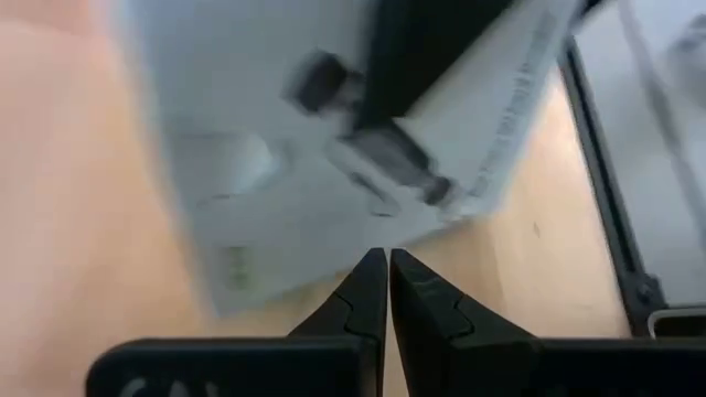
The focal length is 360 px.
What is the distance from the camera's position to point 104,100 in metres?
0.130

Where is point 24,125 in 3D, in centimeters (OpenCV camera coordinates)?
(-11.1, -2.6, 11.9)

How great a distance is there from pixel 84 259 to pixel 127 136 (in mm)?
46

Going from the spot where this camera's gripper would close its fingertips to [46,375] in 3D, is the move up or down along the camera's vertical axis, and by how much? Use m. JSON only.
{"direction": "down", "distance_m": 0.029}

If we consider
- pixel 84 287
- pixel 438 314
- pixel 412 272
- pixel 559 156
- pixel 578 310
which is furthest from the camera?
pixel 559 156

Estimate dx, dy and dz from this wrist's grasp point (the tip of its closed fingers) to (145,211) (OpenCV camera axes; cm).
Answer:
(-8.2, -1.6, 1.1)

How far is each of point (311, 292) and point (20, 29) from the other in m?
0.144

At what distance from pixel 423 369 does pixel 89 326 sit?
98 millimetres

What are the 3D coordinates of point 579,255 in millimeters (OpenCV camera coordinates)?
(109, 26, 173)

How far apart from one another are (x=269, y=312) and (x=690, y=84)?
7.439 ft

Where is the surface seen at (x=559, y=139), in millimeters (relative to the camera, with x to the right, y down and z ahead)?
(116, -36, 201)

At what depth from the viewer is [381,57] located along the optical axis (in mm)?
77

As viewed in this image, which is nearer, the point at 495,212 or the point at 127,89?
the point at 127,89

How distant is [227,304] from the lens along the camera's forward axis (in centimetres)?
11.8

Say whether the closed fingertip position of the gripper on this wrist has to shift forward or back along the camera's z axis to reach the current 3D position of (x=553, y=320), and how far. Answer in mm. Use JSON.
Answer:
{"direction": "forward", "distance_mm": 45}

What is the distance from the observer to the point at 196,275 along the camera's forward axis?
0.118 meters

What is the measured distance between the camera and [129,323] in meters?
0.108

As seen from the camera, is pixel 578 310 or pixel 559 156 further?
pixel 559 156

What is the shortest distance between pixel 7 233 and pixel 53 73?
0.198 feet

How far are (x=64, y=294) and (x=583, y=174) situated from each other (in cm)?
23.5

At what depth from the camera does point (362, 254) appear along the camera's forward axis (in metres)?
0.137

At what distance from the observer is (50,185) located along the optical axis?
0.376 feet

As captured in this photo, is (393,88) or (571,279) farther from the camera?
(571,279)

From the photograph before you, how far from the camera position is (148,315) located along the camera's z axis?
110mm

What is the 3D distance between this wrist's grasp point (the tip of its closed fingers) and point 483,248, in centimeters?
6.7

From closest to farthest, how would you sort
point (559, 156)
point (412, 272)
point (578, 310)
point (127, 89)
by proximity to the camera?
point (412, 272) < point (127, 89) < point (578, 310) < point (559, 156)

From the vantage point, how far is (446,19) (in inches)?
2.89
